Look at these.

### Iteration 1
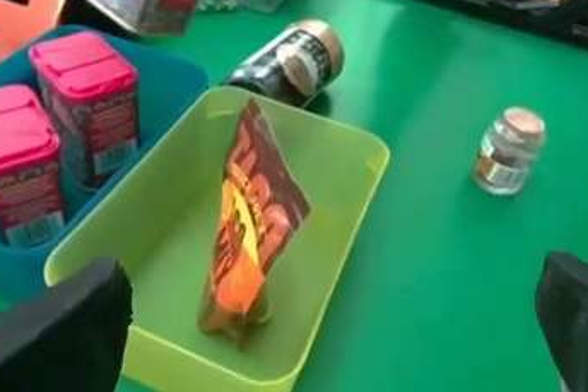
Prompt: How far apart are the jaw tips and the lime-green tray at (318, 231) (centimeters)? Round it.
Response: 27


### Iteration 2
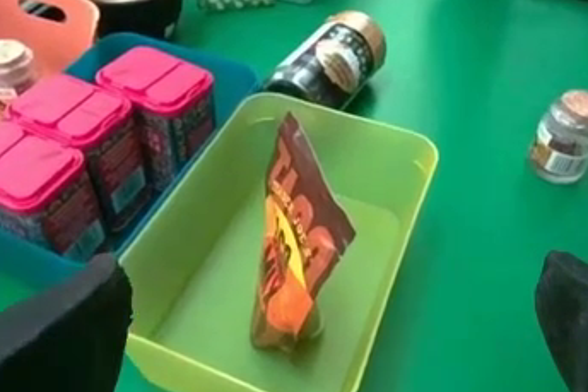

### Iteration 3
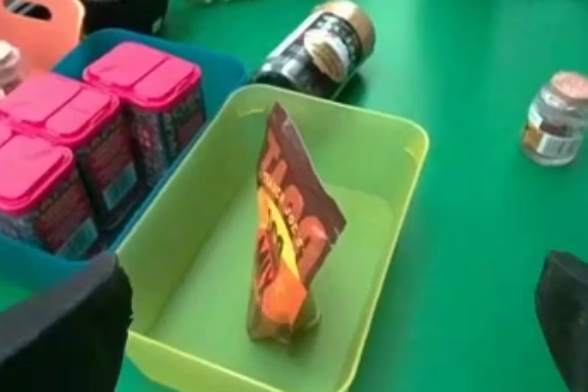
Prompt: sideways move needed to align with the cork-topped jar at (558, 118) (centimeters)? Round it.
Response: 18 to the right

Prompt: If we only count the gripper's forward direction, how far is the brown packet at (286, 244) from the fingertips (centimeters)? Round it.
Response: 13

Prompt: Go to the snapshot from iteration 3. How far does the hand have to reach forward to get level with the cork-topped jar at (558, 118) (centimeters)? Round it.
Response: 28

